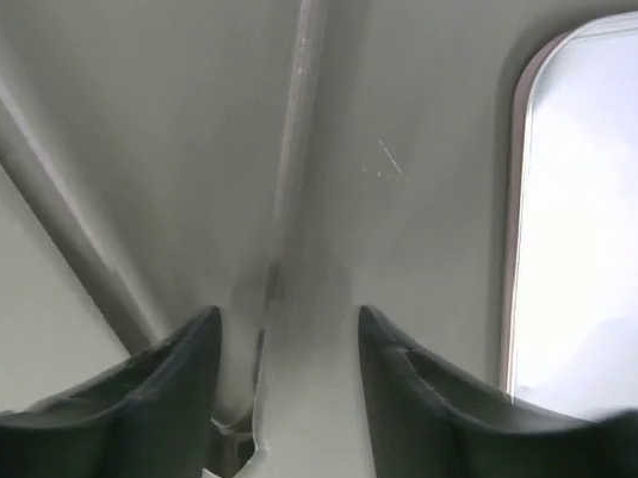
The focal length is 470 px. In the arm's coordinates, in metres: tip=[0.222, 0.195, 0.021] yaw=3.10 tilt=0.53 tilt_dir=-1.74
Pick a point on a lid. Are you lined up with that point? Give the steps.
Lid: at (599, 200)
Spot straight below the gripper: (286, 297)
Offset right in the image ≈ 0.104 m
Offset up in the image ≈ 0.034 m
Image right, in the arm's axes = (cos(yaw), sin(yaw)) = (cos(3.10), sin(3.10)) = (-0.999, 0.042)
Image up, in the arm's axes = (-sin(yaw), cos(yaw)) = (-0.042, -0.999)
Move = offset right × image right + offset up × image up = 0.104 × (-0.999, 0.042) + 0.034 × (-0.042, -0.999) = (-0.105, -0.030) m
Goal = tip + move = (0.222, 0.195) + (-0.105, -0.030) = (0.117, 0.165) m
Length of the move = √((-0.105)² + (-0.030)²) = 0.109 m
Lined up (within 0.02 m)? 0.109 ≥ 0.02, so no
